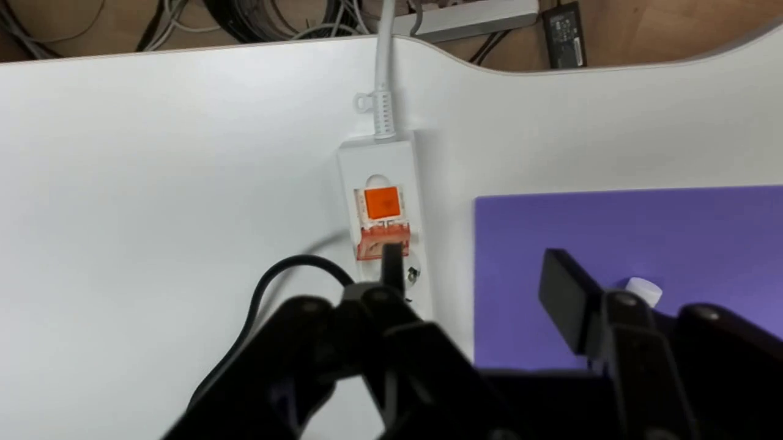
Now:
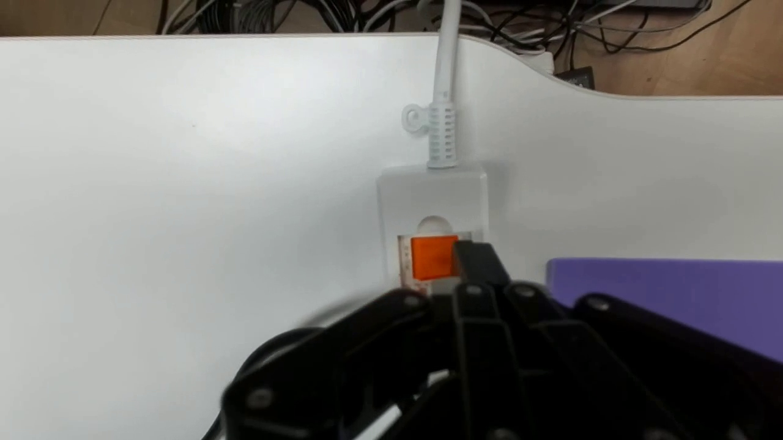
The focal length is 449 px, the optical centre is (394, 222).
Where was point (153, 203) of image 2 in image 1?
[183, 173]
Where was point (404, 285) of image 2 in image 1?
[361, 223]
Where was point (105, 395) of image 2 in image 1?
[165, 313]
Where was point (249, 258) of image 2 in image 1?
[257, 210]
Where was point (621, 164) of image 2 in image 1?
[521, 125]
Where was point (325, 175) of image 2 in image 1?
[305, 146]
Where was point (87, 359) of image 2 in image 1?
[149, 288]
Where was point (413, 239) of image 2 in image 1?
[365, 191]
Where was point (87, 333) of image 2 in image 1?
[147, 270]
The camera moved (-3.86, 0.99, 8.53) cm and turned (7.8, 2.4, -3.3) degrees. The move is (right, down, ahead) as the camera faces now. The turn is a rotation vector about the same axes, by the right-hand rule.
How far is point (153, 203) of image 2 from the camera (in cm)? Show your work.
Same point in image 1: (183, 173)
Lens distortion: small
Corrected for the turn = (183, 173) rotated by (-7.8, -2.4, 3.3) degrees = (163, 221)
Parallax in y = 221 - 203 = 18 px
Pixels from centre = 221 - 222 = -1 px
Depth = (focal length × move down - pixels from centre × move ahead) / parallax = (449 × 0.99 - (-1) × 8.53) / 18 = (444.51 - (-8.53)) / 18 = 453.04 / 18 = 25.2 cm
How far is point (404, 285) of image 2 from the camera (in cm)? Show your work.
Same point in image 1: (361, 223)
Lens distortion: small
Corrected for the turn = (361, 223) rotated by (-7.8, -2.4, 3.3) degrees = (340, 282)
Parallax in x = 340 - 404 = -64 px
Pixels from centre = 340 - 394 = -54 px
Depth = (focal length × move right - pixels from centre × move ahead) / parallax = (449 × (-3.86) - (-54) × 8.53) / (-64) = (-1733.14 - (-460.62)) / (-64) = -1272.52 / (-64) = 19.9 cm
